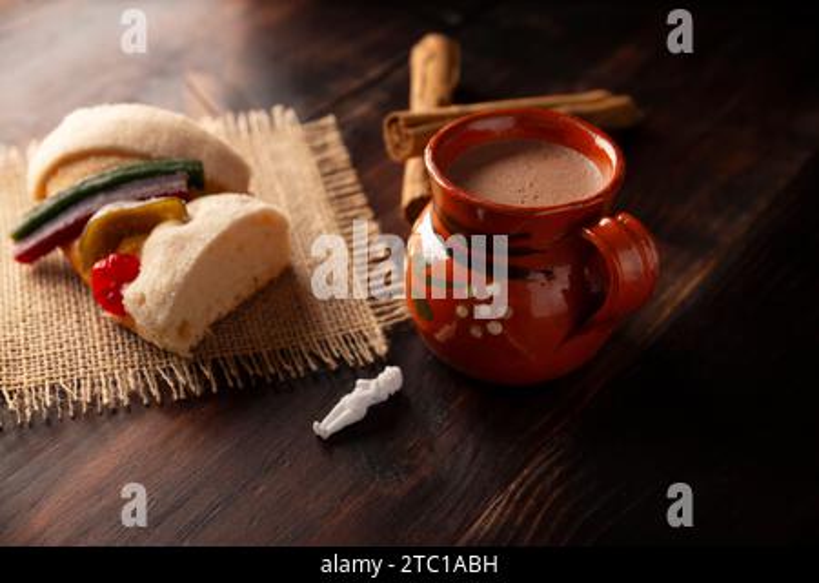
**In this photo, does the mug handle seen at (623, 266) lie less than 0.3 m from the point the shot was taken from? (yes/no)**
No.

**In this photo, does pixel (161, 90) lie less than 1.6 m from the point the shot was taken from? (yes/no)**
Yes.

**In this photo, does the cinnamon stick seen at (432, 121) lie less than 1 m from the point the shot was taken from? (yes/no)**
Yes.

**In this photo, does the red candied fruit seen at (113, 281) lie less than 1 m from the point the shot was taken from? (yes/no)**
Yes.

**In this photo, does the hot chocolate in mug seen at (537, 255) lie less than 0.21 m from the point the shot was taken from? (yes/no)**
No.

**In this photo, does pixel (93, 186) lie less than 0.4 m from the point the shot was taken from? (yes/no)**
No.

